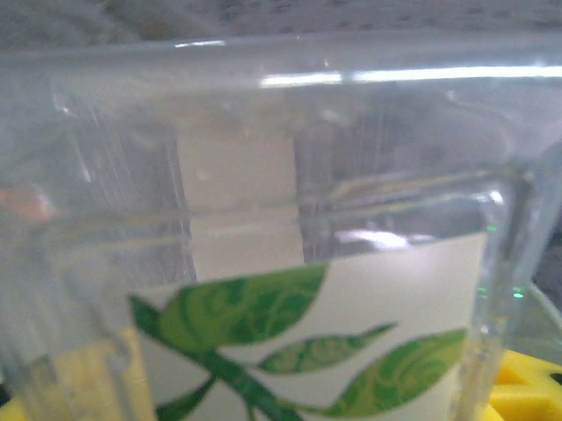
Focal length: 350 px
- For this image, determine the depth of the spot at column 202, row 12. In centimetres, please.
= 54
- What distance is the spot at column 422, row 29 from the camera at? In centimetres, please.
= 49
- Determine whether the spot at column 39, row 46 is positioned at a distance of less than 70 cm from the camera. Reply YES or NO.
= YES.
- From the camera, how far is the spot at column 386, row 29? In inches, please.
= 20
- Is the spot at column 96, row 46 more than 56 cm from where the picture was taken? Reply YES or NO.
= NO.
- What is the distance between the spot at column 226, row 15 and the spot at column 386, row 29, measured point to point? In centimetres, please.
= 25
